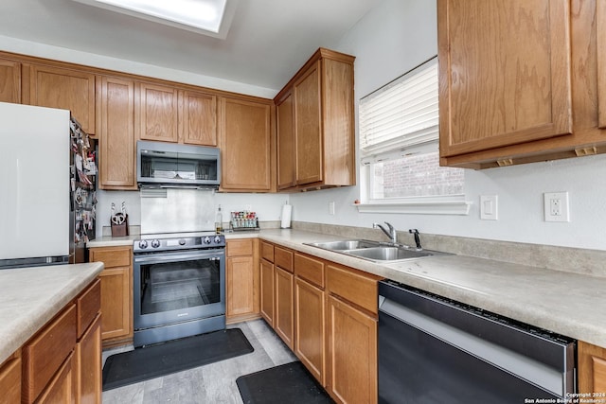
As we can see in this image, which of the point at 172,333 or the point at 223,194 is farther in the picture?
the point at 223,194

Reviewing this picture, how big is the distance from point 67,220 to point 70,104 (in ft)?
4.72

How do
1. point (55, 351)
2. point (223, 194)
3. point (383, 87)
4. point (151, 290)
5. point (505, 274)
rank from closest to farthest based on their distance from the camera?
point (55, 351)
point (505, 274)
point (383, 87)
point (151, 290)
point (223, 194)

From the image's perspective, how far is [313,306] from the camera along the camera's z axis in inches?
71.6

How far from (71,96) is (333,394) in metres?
3.17

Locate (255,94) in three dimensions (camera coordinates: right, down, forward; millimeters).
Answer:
(-613, -1385, 3596)

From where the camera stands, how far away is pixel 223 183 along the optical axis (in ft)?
10.2

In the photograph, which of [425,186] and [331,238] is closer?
[425,186]

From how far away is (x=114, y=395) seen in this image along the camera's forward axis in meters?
1.77

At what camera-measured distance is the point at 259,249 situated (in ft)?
9.36

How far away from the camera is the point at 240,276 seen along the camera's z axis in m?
2.80

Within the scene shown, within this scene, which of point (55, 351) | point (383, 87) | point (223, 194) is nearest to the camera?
point (55, 351)

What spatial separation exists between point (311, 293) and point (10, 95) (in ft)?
9.66

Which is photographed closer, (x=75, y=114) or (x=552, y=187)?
(x=552, y=187)

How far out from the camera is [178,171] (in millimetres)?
2795

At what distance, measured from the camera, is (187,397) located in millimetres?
1754

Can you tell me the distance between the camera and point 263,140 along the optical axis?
10.8ft

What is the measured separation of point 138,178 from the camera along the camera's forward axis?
2646 millimetres

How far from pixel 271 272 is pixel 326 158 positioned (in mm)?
1151

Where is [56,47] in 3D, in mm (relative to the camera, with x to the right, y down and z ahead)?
(-2368, -1482, 2691)

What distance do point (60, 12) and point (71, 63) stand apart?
0.42 metres

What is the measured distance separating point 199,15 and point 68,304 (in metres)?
1.82

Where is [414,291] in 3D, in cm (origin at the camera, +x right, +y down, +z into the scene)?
(43, 35, 108)
